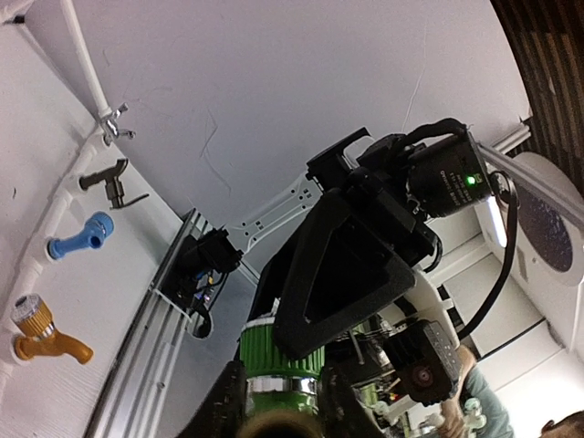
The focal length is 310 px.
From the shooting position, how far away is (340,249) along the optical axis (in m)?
0.154

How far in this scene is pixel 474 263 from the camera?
5.290 m

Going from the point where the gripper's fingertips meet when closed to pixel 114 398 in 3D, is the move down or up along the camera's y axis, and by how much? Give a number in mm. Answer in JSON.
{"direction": "down", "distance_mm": 208}

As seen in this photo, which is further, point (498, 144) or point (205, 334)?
point (498, 144)

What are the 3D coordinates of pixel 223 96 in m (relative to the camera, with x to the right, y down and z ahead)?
(-0.139, -0.266, 0.661)

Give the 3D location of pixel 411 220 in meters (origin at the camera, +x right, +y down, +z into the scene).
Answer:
(0.069, 0.004, 0.160)

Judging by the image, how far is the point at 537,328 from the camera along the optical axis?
385.9 centimetres

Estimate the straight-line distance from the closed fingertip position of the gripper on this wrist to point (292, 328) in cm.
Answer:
2.6

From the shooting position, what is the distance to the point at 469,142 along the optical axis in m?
0.184

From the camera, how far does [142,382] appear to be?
39.9cm

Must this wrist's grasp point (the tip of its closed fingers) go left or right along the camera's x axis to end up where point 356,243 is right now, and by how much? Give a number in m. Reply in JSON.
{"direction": "right", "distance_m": 0.036}

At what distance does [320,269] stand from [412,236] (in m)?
0.055

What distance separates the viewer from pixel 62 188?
1.429 feet

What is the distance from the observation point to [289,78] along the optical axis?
0.645 m

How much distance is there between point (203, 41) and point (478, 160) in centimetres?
62.5

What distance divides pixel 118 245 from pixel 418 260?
53.8 cm

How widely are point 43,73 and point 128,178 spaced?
34.1 centimetres

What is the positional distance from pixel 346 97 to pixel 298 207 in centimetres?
29.4

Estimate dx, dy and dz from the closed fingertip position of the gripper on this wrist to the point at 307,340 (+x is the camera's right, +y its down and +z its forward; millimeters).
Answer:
(9, -1, 24)

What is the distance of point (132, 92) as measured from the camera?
0.646 metres

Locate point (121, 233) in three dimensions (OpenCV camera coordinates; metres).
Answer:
(-0.320, 0.038, 0.555)

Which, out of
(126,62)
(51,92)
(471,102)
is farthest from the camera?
(471,102)

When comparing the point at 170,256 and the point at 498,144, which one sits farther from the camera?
the point at 498,144

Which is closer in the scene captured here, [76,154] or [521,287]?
[76,154]

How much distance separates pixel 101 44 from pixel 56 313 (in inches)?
24.00

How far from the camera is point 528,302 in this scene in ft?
13.958

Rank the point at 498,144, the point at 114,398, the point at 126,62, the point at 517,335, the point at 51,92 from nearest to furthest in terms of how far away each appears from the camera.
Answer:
the point at 114,398, the point at 51,92, the point at 126,62, the point at 498,144, the point at 517,335
